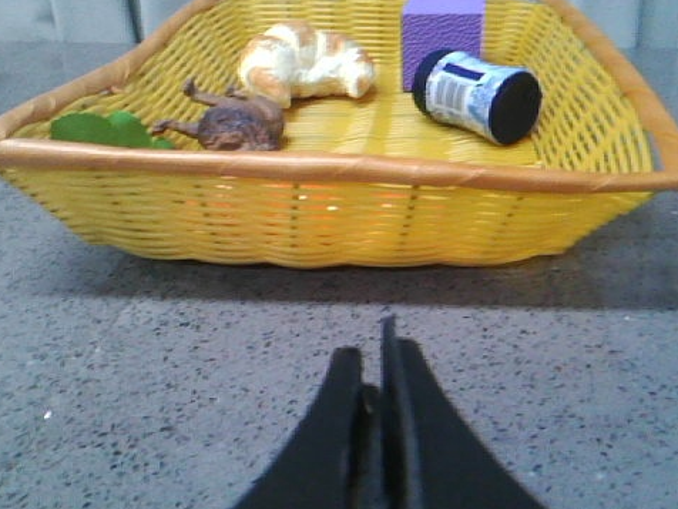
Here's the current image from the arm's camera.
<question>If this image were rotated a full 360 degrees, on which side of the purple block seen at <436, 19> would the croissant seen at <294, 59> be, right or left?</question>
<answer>Left.</answer>
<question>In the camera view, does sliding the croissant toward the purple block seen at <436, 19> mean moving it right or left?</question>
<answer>Right.</answer>
